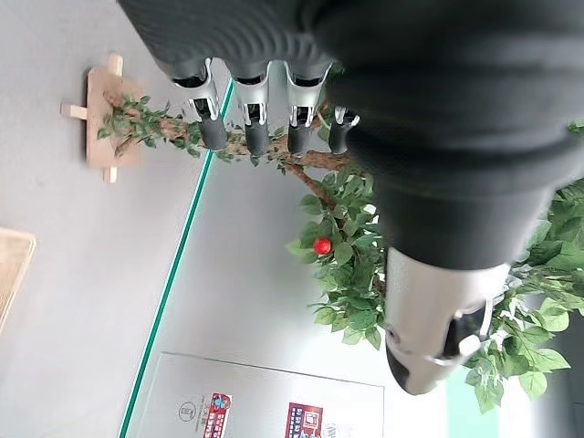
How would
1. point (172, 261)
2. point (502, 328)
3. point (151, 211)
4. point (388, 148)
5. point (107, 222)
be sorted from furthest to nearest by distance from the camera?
1. point (172, 261)
2. point (151, 211)
3. point (107, 222)
4. point (502, 328)
5. point (388, 148)

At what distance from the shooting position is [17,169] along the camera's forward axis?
0.51m

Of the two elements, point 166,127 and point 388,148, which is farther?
point 166,127

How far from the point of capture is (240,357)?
3.791 feet

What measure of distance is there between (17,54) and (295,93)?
0.65 meters

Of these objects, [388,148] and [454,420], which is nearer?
[388,148]

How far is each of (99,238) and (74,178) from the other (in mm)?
176

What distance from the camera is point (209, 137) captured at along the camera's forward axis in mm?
162

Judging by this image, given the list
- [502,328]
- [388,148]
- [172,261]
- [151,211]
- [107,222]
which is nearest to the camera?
[388,148]

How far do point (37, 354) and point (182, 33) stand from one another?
80.7cm

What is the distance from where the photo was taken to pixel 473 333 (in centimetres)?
8.3

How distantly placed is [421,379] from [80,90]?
0.83 m

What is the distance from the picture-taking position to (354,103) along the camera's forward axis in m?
0.07

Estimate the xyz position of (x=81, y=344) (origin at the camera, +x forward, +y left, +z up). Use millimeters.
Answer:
(744, 565, -275)

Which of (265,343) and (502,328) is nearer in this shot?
(502,328)

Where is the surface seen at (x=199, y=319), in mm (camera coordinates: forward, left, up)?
(1191, 415, -340)

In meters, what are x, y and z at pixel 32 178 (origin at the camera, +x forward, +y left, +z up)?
(0.543, 0.509, 0.116)

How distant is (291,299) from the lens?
1.26 metres

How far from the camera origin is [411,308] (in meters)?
0.09

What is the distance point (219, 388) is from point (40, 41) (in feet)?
3.70

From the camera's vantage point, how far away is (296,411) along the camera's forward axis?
1103 mm

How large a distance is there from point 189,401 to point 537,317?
1.13 m

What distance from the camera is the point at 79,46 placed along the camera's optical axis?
0.61 metres
